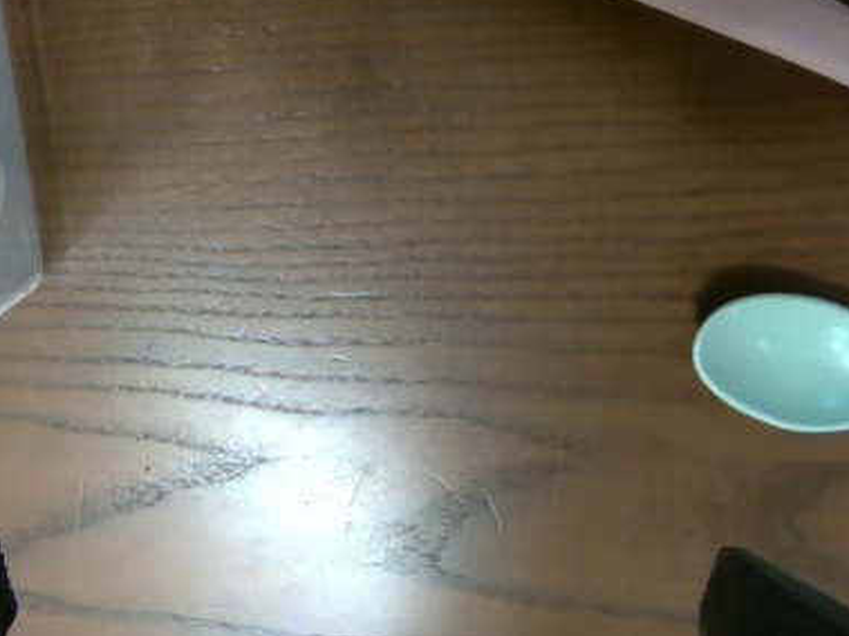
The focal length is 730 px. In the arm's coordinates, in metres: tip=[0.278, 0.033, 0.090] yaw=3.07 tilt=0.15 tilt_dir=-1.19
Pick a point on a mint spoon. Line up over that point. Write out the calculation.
Mint spoon: at (820, 370)
Going straight down, the gripper lands at: (372, 350)
Offset right in the image ~ 0.110 m
Offset up in the image ~ 0.001 m
Image right, in the arm's axes = (cos(yaw), sin(yaw)) = (cos(3.07), sin(3.07)) = (-0.997, 0.072)
Image up, in the arm's axes = (-sin(yaw), cos(yaw)) = (-0.072, -0.997)
Move = offset right * image right + offset up * image up = 0.110 * (-0.997, 0.072) + 0.001 * (-0.072, -0.997) = (-0.110, 0.007) m
Goal = tip + move = (0.278, 0.033) + (-0.110, 0.007) = (0.168, 0.040) m
Length of the move = sqrt((-0.110)**2 + 0.007**2) = 0.110 m
Lined up before moving (within 0.02 m)? 0.110 >= 0.02, so no
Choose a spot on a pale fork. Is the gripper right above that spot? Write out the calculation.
Pale fork: at (847, 45)
Going straight down, the gripper lands at: (372, 350)
Offset right in the image ~ 0.101 m
Offset up in the image ~ 0.075 m
Image right, in the arm's axes = (cos(yaw), sin(yaw)) = (cos(3.07), sin(3.07)) = (-0.997, 0.072)
Image up, in the arm's axes = (-sin(yaw), cos(yaw)) = (-0.072, -0.997)
Move = offset right * image right + offset up * image up = 0.101 * (-0.997, 0.072) + 0.075 * (-0.072, -0.997) = (-0.106, -0.068) m
Goal = tip + move = (0.278, 0.033) + (-0.106, -0.068) = (0.172, -0.035) m
Length of the move = sqrt((-0.106)**2 + (-0.068)**2) = 0.126 m
Lined up (within 0.02 m)? 0.126 >= 0.02, so no
